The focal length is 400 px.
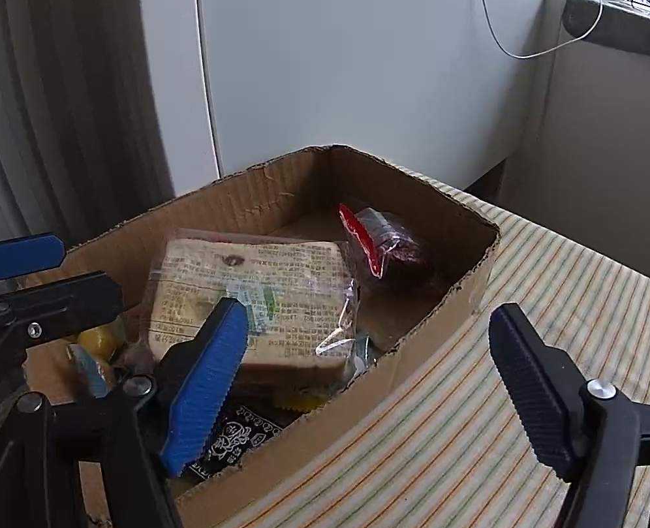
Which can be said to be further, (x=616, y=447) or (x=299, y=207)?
(x=299, y=207)

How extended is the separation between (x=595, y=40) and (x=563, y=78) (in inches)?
3.87

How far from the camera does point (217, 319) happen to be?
10.7cm

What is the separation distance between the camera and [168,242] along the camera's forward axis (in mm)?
226

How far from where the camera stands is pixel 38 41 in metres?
0.23

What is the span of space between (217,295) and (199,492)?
0.11m

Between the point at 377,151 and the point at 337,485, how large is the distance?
0.33 meters

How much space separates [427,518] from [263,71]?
0.29 meters

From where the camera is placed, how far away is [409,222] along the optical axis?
28.3cm

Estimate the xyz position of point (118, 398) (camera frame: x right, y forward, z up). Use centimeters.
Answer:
(-4.5, 7.7, -3.1)

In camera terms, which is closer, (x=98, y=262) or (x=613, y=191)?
(x=98, y=262)

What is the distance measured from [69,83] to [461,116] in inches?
18.49

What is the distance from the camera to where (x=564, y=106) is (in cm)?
59.0

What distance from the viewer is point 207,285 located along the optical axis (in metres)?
0.21

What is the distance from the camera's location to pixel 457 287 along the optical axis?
0.617 ft

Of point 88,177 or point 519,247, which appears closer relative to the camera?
point 519,247

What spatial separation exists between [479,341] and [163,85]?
9.89 inches

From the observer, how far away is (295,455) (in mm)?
163

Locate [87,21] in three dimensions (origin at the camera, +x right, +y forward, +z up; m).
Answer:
(-0.206, 0.247, 0.189)

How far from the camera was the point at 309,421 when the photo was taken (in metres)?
0.15

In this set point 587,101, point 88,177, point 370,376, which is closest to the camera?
point 370,376

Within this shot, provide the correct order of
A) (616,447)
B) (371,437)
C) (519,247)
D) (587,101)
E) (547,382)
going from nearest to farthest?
1. (616,447)
2. (547,382)
3. (371,437)
4. (519,247)
5. (587,101)

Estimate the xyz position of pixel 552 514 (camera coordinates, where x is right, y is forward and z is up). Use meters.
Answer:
(0.108, 0.151, -0.134)
